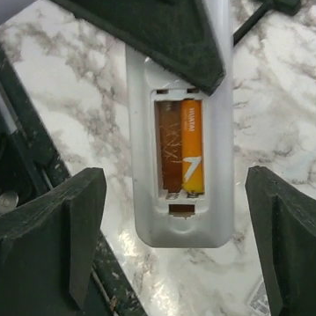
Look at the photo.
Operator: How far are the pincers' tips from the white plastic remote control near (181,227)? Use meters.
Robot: About 0.026 meters straight-line.
